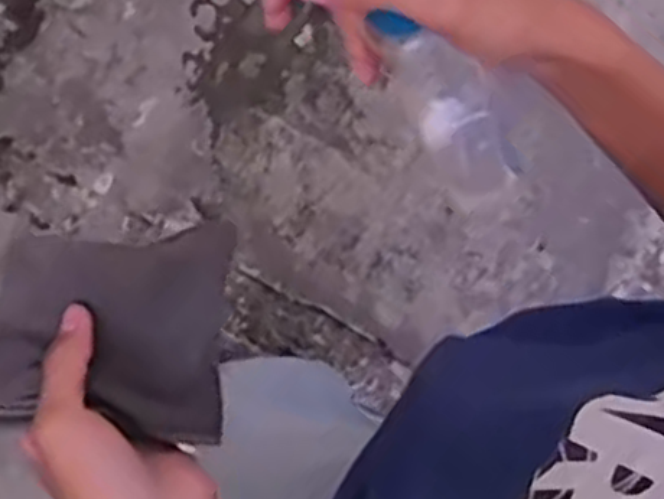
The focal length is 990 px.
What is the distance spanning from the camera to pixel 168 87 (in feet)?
5.178

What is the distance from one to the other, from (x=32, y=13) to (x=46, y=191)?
0.297m

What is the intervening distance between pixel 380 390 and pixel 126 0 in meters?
0.747

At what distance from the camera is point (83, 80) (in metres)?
1.579

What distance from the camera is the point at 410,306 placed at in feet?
4.902

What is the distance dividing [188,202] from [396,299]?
0.354m

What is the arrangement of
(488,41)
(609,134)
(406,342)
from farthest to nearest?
(406,342)
(609,134)
(488,41)

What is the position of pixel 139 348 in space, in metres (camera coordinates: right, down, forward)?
(-0.088, 0.045, 0.455)

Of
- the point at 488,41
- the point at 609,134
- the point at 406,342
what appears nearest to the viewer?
the point at 488,41

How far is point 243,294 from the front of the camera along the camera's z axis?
149.6cm

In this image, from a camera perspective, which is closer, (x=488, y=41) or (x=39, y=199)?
(x=488, y=41)

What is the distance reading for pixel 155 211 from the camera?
1533 mm

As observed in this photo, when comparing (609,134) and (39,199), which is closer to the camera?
(609,134)

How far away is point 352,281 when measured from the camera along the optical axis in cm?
150.2

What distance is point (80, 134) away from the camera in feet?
5.104

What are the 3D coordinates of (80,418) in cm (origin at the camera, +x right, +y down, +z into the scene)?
(-10.5, 7.0, 41.9)

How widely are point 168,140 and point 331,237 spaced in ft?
0.981

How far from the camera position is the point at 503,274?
1502 millimetres

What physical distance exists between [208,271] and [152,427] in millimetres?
79

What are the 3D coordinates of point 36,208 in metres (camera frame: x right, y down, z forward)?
(-0.451, -0.063, 1.528)

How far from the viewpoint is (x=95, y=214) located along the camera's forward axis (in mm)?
1533

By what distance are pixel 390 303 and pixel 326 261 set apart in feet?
0.378

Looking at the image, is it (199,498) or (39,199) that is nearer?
(199,498)
